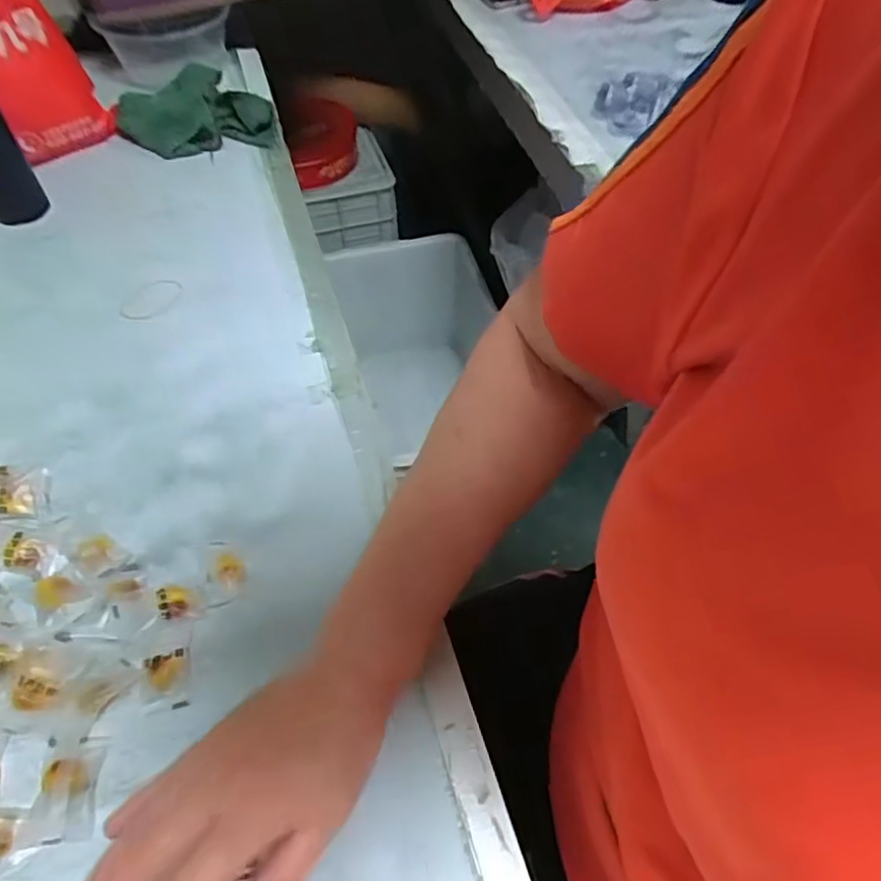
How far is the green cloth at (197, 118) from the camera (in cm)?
75.2
